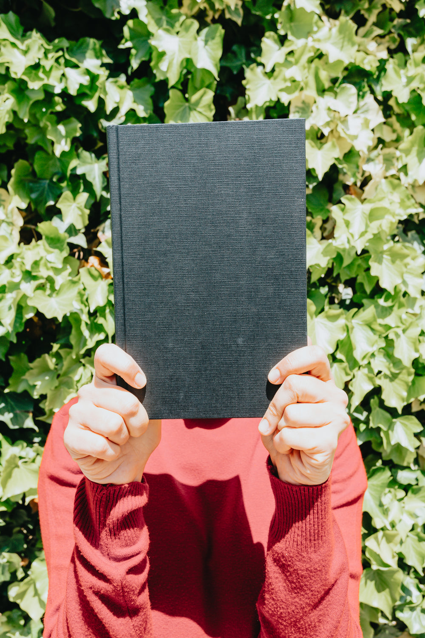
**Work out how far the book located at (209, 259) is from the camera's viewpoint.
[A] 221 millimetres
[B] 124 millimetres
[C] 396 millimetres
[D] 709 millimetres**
[C] 396 millimetres

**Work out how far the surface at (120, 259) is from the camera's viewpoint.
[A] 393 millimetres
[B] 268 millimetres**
[A] 393 millimetres

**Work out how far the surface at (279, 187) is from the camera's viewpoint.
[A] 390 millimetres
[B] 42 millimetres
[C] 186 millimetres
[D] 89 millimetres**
[A] 390 millimetres

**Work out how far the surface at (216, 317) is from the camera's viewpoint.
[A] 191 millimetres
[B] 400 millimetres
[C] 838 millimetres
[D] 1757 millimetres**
[B] 400 millimetres

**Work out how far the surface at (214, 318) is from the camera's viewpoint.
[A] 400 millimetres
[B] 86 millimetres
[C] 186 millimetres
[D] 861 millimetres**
[A] 400 millimetres

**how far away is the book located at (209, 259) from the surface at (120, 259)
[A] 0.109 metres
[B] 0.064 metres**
[B] 0.064 metres

